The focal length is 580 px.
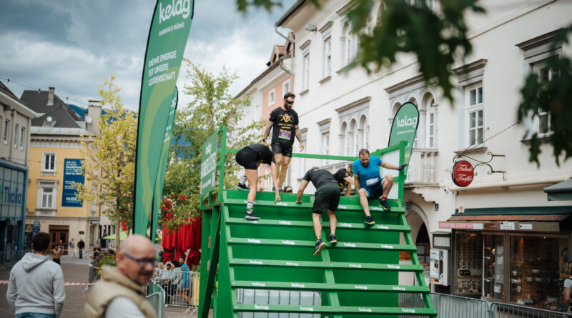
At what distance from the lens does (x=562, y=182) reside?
36.1 ft

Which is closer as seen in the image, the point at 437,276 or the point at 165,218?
the point at 437,276

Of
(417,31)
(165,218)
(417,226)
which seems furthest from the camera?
(165,218)

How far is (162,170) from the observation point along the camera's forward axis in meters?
8.11

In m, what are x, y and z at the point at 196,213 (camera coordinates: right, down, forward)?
(-4.07, 2.47, 26.11)

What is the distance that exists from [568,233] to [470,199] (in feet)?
12.0

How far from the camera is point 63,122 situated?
6575 cm

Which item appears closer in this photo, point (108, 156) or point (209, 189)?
point (209, 189)

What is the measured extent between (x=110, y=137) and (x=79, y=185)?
3998mm

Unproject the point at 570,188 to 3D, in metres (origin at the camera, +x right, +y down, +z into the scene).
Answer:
(5.18, 0.53, 10.48)

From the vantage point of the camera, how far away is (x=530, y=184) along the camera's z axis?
13477 millimetres

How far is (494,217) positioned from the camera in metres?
14.3

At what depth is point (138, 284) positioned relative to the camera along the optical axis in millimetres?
3348

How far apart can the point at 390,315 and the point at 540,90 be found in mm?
5186

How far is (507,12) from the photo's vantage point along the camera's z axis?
15.0 m

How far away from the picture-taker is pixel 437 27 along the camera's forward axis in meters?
3.07

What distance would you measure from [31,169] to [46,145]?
3.03 m

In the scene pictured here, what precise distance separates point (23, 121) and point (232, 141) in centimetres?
2137

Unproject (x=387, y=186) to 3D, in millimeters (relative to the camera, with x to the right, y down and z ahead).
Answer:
(1769, 472, 9984)

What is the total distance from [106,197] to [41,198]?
1362 inches

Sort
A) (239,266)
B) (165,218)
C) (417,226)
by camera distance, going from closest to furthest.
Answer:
(239,266), (417,226), (165,218)

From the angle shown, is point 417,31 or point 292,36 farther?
point 292,36

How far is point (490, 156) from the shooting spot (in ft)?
49.3
